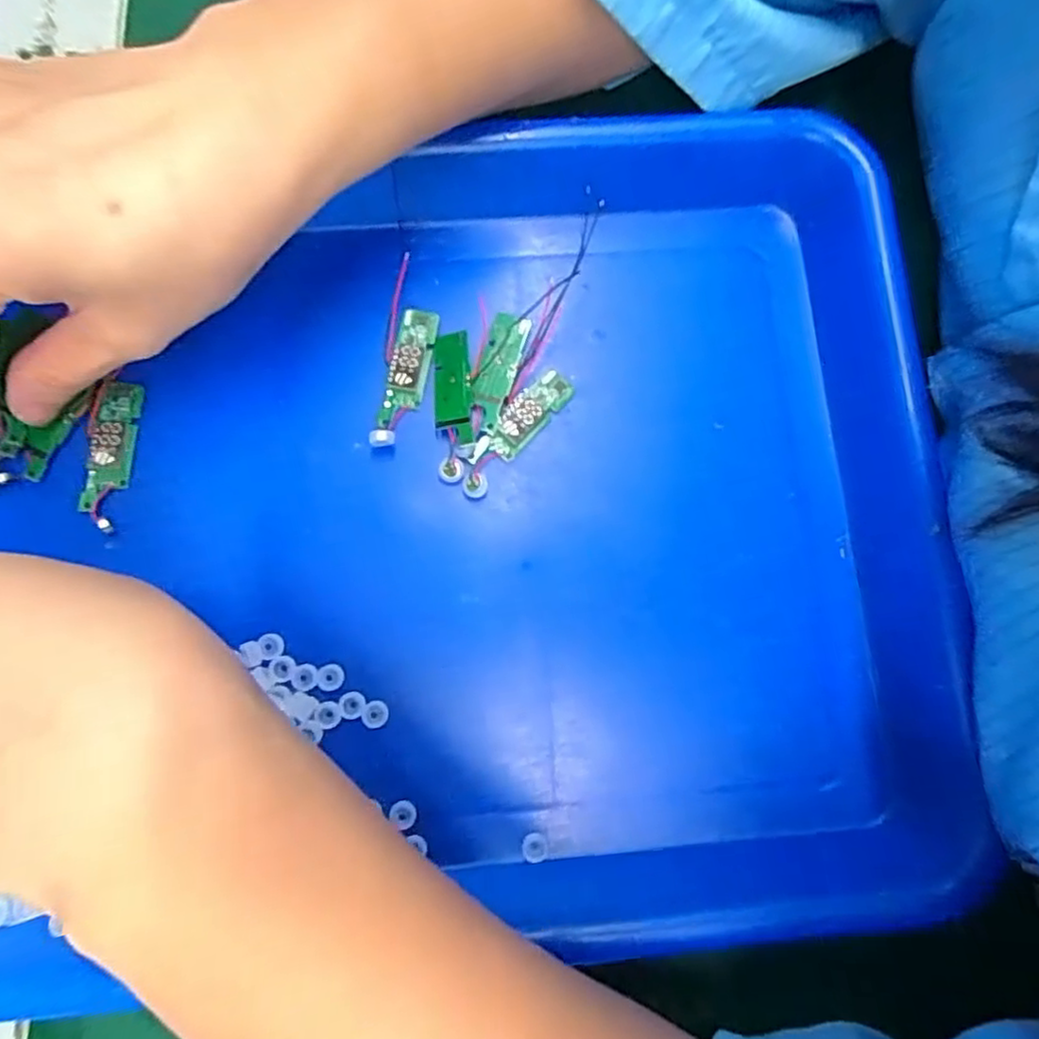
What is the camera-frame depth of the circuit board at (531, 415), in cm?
22.1
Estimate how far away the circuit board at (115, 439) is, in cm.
21.3
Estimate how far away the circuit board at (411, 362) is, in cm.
22.3
